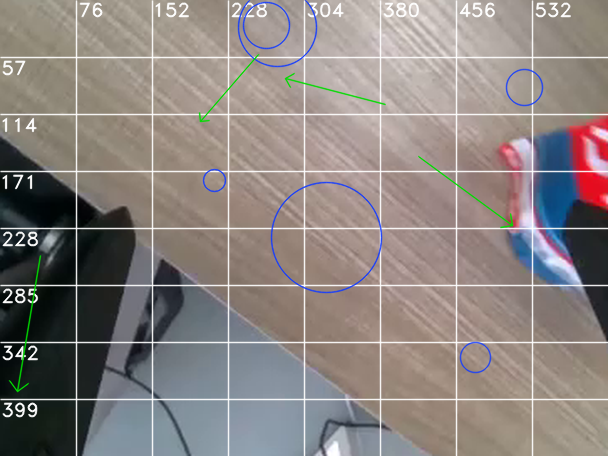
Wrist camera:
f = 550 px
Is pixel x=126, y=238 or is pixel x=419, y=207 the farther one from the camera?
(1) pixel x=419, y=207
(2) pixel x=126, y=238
(1) pixel x=419, y=207
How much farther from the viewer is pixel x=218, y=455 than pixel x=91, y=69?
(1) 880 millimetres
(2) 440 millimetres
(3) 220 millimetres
(1) 880 millimetres
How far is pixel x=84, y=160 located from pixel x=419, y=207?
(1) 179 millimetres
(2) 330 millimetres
(1) 179 millimetres
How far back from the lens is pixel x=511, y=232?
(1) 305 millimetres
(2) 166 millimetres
(1) 305 millimetres
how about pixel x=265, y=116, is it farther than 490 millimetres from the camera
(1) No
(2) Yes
(1) No
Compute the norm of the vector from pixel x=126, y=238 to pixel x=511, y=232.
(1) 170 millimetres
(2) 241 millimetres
(2) 241 millimetres
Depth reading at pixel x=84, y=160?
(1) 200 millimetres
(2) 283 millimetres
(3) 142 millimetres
(2) 283 millimetres
